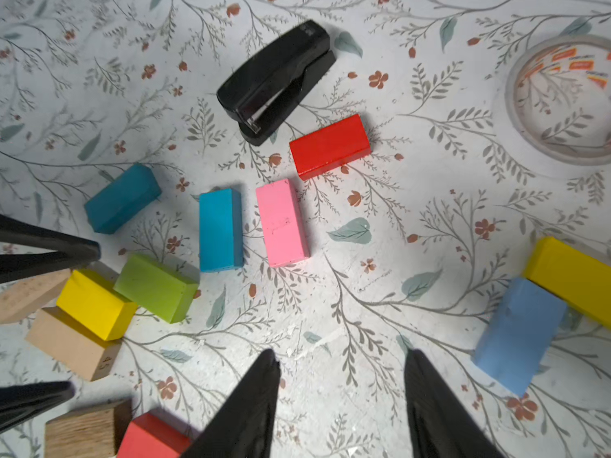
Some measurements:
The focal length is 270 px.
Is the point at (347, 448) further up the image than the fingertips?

no

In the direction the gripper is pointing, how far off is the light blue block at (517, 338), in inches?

2.2 in

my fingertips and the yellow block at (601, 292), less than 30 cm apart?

yes

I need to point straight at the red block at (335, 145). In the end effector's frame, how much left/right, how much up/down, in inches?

left: 0.3 in; up: 1.3 in

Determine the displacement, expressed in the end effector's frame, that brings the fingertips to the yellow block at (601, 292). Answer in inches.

right: 6.1 in; down: 1.1 in; forward: 2.6 in

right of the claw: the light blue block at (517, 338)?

yes

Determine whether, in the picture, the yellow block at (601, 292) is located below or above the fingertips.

above

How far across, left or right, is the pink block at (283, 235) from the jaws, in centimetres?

left: 4.7 cm

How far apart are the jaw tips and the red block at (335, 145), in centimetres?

15.4 cm

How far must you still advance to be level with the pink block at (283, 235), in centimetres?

11.3 cm

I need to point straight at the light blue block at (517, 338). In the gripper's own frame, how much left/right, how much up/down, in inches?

right: 4.2 in; down: 2.1 in

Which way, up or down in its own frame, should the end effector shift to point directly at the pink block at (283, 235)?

down

